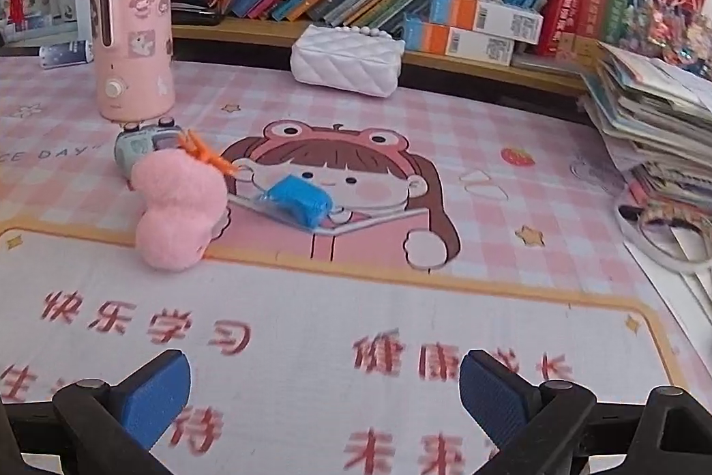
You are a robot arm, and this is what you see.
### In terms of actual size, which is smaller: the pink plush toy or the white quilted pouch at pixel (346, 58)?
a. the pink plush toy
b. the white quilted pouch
a

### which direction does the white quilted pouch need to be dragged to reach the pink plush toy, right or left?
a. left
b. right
a

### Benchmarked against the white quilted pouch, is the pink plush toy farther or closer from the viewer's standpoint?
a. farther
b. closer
b

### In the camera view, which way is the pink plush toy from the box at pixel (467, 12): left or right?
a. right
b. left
b

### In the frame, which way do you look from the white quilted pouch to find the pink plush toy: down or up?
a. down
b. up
a

